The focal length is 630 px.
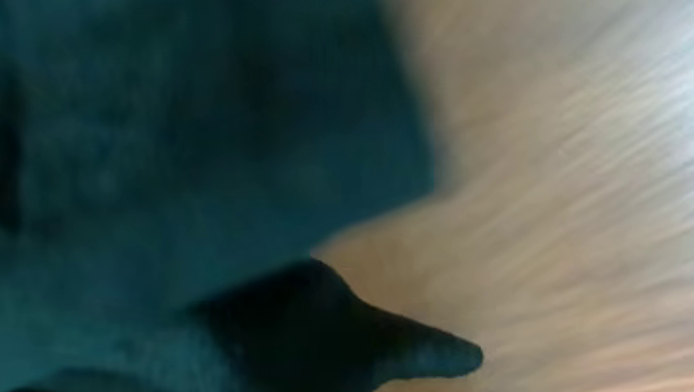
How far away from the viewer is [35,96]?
115 mm

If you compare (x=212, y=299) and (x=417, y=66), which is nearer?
(x=417, y=66)

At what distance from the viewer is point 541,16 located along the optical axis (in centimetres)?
10.0

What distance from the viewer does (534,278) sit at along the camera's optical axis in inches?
4.89

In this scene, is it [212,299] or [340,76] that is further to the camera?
[212,299]

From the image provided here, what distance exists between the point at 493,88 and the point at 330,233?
1.65 inches

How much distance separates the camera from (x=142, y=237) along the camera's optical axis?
0.416 feet

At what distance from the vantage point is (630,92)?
0.105 meters

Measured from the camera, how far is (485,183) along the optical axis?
0.115 m

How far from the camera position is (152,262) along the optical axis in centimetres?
12.9

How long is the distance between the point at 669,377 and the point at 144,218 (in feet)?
0.365

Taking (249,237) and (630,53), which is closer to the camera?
(630,53)

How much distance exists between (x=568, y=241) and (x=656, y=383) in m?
0.040

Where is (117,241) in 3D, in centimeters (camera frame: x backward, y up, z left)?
(-12.7, -0.9, 4.7)

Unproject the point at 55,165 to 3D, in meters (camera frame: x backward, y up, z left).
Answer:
(-0.121, 0.006, 0.058)

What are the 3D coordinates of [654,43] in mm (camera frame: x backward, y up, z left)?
(-101, 24, -48)

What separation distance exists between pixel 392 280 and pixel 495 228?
23mm

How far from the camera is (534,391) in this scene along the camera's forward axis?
138 mm

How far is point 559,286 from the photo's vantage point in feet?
0.409

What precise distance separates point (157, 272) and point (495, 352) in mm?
71

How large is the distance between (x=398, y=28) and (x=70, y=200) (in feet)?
0.241
